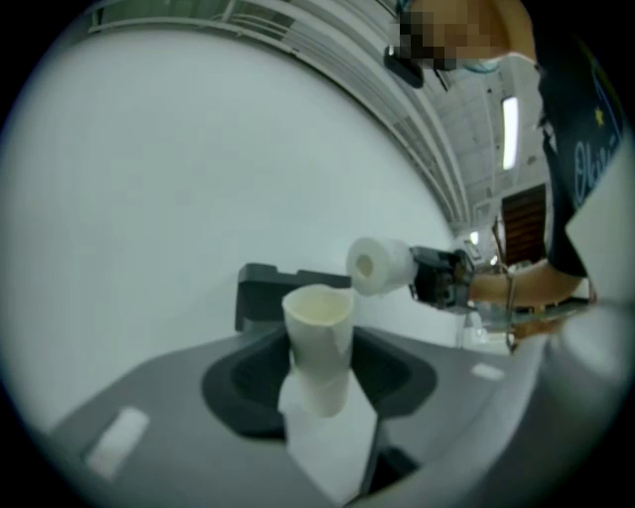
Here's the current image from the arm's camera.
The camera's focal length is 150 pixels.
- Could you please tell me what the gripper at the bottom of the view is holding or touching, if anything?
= A white, cup-like object
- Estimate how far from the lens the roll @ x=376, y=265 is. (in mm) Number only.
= 220
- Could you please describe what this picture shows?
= A fisheye view shows a white cup-like object at a dark gripper, with a person nearby whose arm reaches toward a white cylindrical roll in front of a pale surface.
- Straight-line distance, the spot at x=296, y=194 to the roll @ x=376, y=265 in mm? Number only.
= 234
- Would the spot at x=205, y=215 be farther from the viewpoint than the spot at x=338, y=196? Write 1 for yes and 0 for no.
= 0
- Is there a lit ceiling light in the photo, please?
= Yes, a bright ceiling light is visible.
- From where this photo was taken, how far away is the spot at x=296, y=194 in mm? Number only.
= 328
